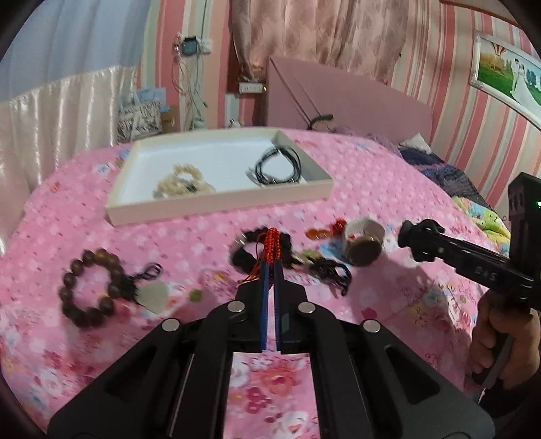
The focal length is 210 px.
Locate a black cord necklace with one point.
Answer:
(279, 167)

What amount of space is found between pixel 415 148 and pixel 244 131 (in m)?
1.759

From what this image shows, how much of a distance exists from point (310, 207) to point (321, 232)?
56 millimetres

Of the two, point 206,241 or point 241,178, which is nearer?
point 206,241

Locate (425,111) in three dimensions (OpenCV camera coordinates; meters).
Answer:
(1.678, -1.128, 1.581)

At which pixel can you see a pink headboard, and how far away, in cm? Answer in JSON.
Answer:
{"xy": [338, 98], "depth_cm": 124.0}

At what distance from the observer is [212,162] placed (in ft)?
1.227

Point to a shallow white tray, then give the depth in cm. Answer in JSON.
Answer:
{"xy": [220, 203], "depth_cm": 26.2}

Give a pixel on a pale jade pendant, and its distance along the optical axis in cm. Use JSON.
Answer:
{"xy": [156, 294], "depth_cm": 16.7}

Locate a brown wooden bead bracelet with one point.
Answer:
(91,290)

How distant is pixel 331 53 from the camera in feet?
3.526

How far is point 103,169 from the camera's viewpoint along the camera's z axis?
0.304m

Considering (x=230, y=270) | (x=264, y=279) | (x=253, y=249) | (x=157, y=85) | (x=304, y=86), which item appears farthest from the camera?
(x=304, y=86)

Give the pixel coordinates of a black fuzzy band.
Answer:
(250, 250)

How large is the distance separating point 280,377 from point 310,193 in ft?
0.806

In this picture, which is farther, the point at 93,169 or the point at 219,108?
the point at 219,108

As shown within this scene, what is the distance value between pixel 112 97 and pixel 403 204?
35.35 inches

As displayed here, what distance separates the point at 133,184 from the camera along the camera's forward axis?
296 mm

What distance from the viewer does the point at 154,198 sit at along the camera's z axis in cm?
27.6

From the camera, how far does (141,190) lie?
0.286 m

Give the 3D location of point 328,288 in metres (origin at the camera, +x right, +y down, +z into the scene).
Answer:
(0.059, 0.074, 0.199)

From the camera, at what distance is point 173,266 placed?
0.198 meters

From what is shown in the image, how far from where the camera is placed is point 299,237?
0.254 meters
